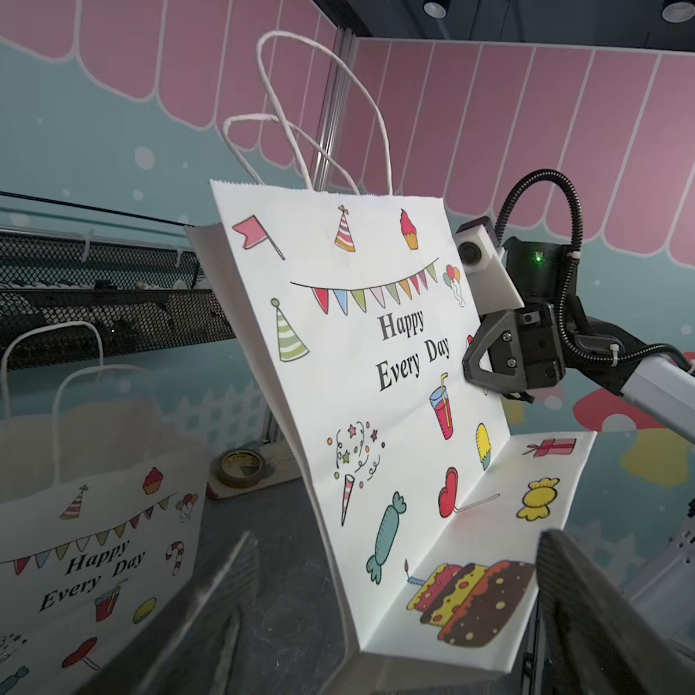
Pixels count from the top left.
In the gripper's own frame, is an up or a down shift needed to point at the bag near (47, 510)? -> Shift down.
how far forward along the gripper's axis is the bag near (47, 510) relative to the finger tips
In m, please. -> 0.165 metres or so.
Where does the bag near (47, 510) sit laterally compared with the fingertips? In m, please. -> 0.286 metres left.
